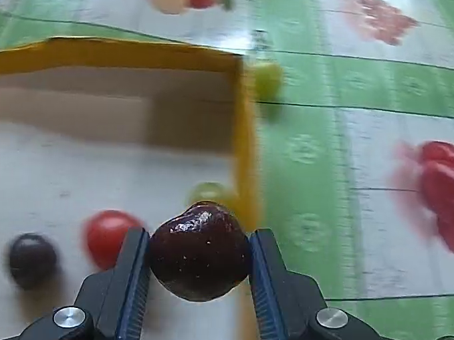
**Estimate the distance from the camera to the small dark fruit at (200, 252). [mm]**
110 mm.

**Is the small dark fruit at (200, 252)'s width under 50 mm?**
Yes.

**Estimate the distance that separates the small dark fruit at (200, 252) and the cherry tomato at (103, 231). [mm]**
85 mm.

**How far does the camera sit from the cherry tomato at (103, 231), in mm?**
182 mm.

